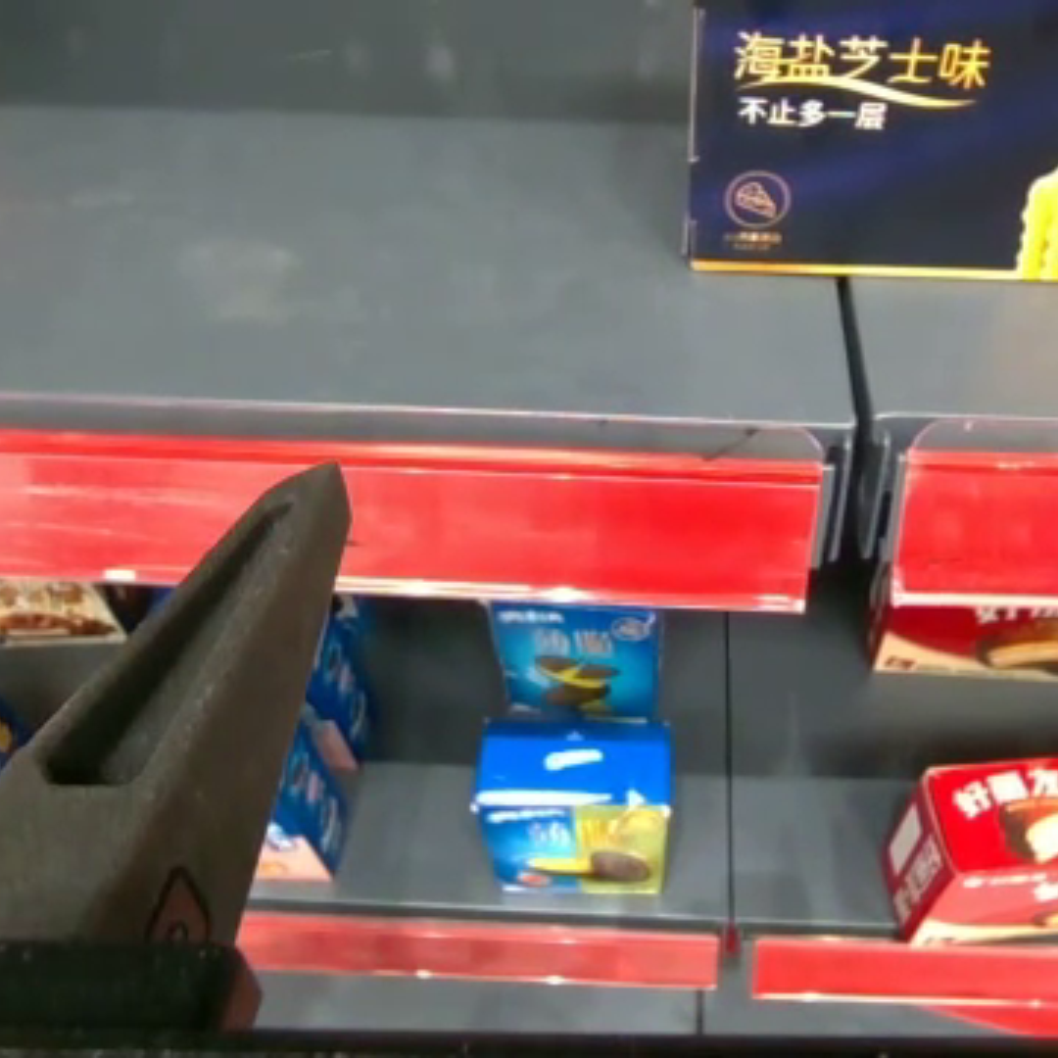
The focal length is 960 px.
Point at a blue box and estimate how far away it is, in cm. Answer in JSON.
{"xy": [571, 777], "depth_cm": 47.0}
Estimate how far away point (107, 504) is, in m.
0.238
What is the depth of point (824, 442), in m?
0.233
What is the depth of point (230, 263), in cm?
27.1
